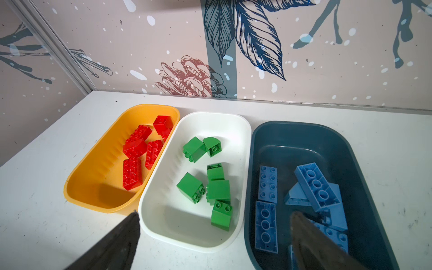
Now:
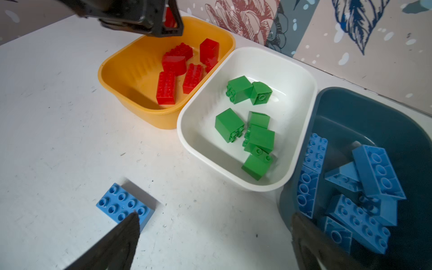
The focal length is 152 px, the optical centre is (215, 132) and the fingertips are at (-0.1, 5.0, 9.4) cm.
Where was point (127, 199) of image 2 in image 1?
out of view
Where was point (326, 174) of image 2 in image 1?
[285, 198]
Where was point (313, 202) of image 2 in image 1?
[276, 236]
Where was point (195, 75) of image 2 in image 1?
[154, 151]
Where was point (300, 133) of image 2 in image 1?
[244, 178]
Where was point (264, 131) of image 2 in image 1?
[219, 184]
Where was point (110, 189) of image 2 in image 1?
out of view
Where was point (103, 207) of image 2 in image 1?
out of view
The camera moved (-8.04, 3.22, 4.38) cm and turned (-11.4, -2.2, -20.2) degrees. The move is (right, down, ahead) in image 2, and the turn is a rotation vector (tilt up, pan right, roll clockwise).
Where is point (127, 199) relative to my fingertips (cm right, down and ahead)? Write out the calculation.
Match in image 1: out of view, so can't triangulate
Depth ≈ 19.8 cm
Right of the camera ≈ -11.4 cm
Down from the camera ≈ 8.2 cm
Offset = (right, down, depth) - fingertips = (-11.4, 8.2, 19.8) - (-0.1, 5.0, 9.4) = (-11.3, 3.2, 10.4) cm
Would the fingertips close on that exact spot? no
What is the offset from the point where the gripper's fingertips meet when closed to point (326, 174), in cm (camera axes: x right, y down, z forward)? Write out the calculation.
Match in image 1: (285, 198)
Lens distortion: small
Without the rotation = (285, 198) rotated by (11.4, 2.2, 20.2) degrees = (266, 185)
Parallax in x = 266 - 326 = -60 px
Pixels from centre = 266 - 215 = 51 px
Depth = (focal length · move right - pixels from centre · move ahead) / parallax = (152 · (-8.04) - 51 · 4.38) / (-60) = (-1222.08 - 223.38) / (-60) = -1445.46 / (-60) = 24.1 cm
Right of the camera ≈ 17.7 cm
Down from the camera ≈ 6.2 cm
Offset = (right, down, depth) - fingertips = (17.7, 6.2, 24.1) - (-0.1, 5.0, 9.4) = (17.8, 1.2, 14.7) cm
Would the fingertips close on that exact spot? no
